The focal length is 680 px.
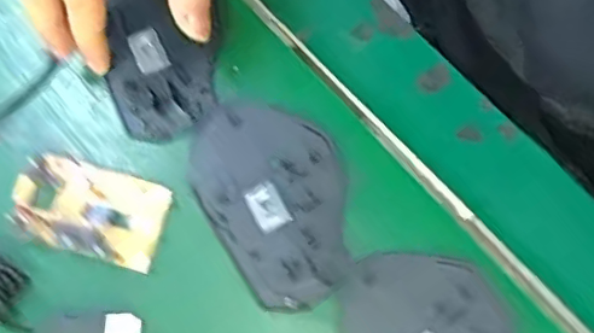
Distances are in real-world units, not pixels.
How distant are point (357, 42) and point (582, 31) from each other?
0.368 ft

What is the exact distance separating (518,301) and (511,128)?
88mm

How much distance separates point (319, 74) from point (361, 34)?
0.103ft

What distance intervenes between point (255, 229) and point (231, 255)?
1.8 cm

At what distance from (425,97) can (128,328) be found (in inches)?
7.60

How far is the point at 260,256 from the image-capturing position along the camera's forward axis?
34.6cm

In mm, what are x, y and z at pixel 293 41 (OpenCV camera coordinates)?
(-2, -68, 371)

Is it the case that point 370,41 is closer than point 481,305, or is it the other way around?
point 481,305

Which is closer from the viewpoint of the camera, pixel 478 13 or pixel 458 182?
pixel 458 182

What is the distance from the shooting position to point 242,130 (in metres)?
0.360

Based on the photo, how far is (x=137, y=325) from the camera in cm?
34.0

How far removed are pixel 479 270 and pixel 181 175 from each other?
159 millimetres

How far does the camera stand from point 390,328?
0.333m

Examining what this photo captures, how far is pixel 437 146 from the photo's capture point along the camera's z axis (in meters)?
0.354

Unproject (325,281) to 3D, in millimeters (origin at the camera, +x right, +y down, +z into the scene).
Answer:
(14, 58, 342)

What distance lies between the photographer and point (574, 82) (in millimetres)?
343

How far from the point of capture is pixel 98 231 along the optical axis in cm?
34.9

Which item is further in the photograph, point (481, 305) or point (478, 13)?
point (478, 13)

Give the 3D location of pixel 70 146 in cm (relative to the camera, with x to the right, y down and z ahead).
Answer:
(-12.1, -1.1, 36.2)

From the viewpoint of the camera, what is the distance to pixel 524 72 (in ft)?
1.242

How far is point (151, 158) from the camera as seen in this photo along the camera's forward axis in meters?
0.358
